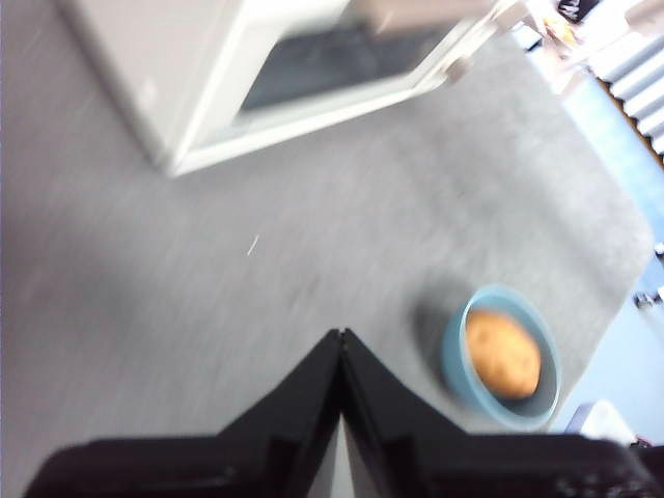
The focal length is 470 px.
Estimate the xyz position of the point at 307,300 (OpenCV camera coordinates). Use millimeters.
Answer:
(-27, 43, 401)

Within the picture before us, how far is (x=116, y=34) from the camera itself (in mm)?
331

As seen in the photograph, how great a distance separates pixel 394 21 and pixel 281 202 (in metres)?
0.191

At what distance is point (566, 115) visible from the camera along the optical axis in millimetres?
788

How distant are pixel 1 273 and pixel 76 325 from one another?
0.055 meters

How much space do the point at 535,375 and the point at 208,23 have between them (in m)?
0.383

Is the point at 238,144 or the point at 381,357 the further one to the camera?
the point at 381,357

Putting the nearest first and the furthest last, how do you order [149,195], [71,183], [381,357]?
[71,183], [149,195], [381,357]

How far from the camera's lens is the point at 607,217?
0.721 metres

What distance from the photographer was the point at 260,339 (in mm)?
366

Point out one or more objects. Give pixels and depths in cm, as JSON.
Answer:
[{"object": "bowl", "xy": [457, 354], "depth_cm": 40.1}]

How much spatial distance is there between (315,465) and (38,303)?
0.282 m

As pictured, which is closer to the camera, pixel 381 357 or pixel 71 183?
pixel 71 183

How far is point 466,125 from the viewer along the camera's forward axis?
0.627 m

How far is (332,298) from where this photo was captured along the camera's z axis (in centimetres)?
41.4

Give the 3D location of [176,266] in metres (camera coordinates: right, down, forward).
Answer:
(-0.122, 0.012, 0.355)

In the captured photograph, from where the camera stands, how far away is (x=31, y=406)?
27.8cm

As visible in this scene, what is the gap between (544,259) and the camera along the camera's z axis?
597 mm
